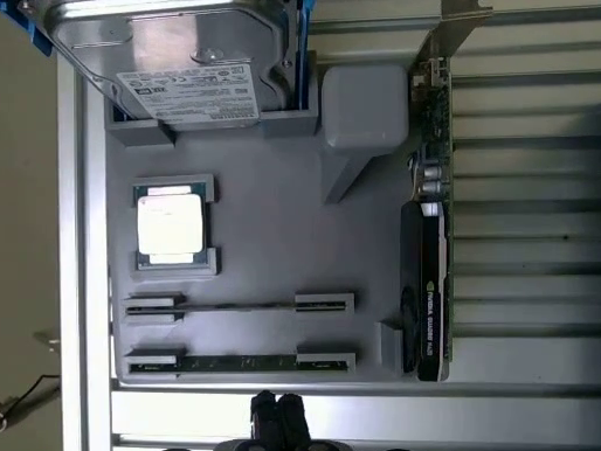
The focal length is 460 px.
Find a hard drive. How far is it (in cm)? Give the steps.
Position in the image: (191, 64)
Endpoints: (74, 64), (295, 64)
Apparent size = 295 − 74 = 221 px
True size ≈ 9.9 cm
Distance = focal length × true size ÷ apparent size = 460 × 9.9 ÷ 221 = 20.6 cm
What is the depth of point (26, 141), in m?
1.23
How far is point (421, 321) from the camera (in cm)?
22.2
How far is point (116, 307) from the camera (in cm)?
31.0
